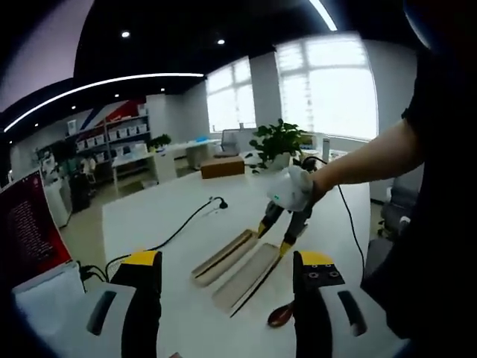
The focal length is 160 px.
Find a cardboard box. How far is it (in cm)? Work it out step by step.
Pixel: (218, 167)
Endpoints: (200, 169), (244, 164)
Size in pixels = sqrt((244 - 200)^2 + (169 - 164)^2) = 44 px
Real size: about 30.1 cm
Depth = focal length * real size / size in pixels = 160 * 30.1 / 44 = 109.5 cm
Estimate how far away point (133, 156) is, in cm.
266.9
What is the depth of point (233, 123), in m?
3.668
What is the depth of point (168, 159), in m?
2.814
